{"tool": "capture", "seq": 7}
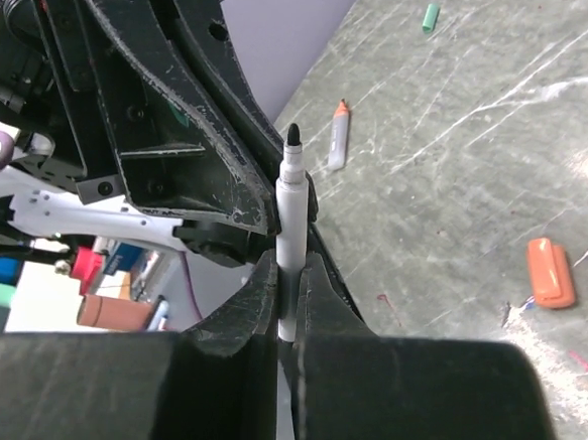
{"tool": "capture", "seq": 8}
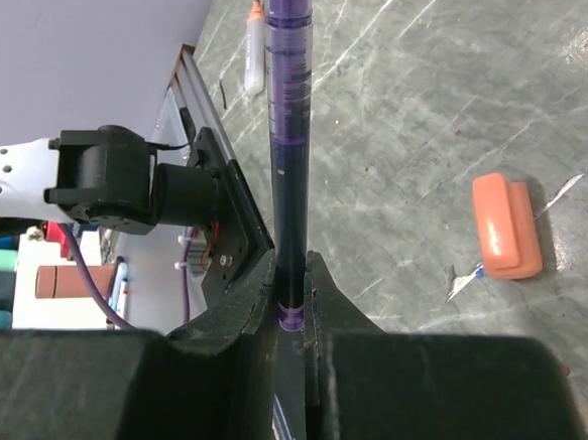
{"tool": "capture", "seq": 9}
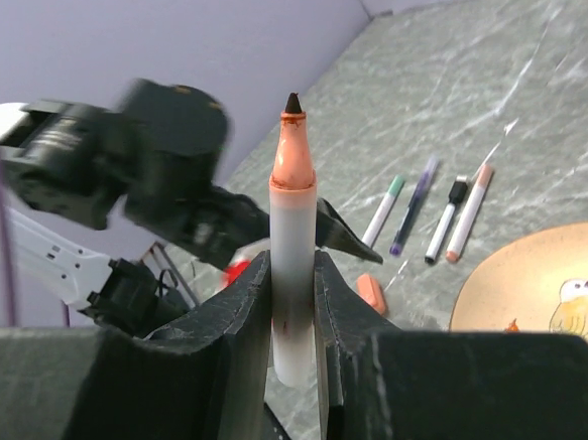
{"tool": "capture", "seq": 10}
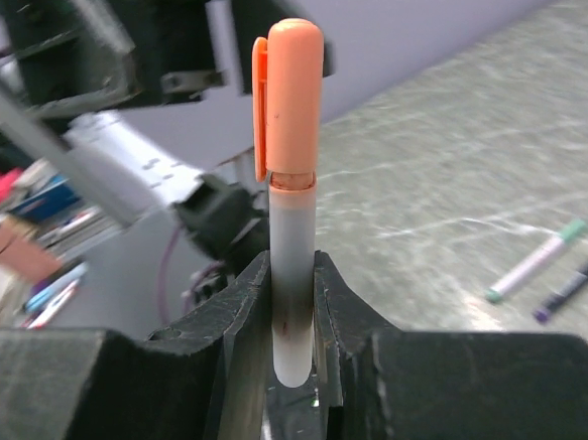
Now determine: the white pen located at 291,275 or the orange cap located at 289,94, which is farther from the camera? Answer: The white pen.
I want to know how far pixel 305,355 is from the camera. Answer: Roughly 14.0cm.
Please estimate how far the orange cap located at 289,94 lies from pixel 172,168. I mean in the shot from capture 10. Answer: Roughly 40.0cm.
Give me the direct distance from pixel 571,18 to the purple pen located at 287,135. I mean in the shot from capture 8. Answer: Roughly 15.6cm.
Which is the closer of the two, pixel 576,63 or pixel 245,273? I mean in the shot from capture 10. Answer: Pixel 245,273.
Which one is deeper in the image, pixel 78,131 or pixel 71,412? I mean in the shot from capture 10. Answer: Pixel 78,131.
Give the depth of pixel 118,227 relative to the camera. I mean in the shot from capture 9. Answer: Roughly 79.9cm.
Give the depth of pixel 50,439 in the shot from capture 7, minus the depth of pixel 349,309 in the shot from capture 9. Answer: -5.9cm.
